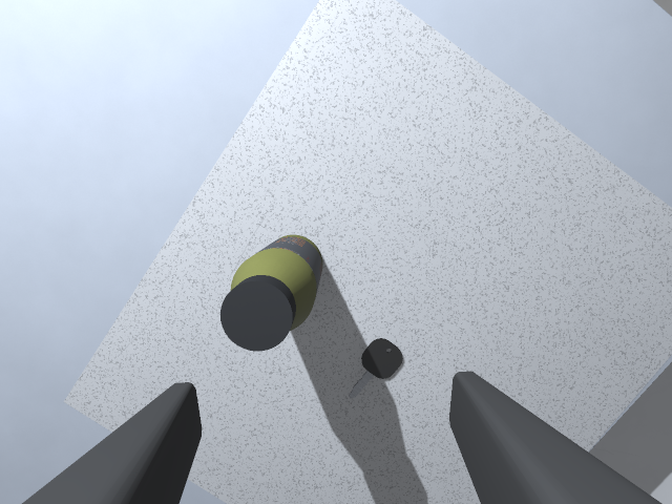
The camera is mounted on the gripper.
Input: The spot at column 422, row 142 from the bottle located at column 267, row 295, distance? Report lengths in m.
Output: 0.18 m
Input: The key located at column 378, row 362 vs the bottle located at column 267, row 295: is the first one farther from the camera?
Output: yes
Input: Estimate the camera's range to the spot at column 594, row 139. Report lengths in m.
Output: 0.28 m
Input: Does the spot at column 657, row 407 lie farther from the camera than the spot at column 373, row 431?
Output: yes
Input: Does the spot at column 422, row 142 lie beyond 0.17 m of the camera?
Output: yes
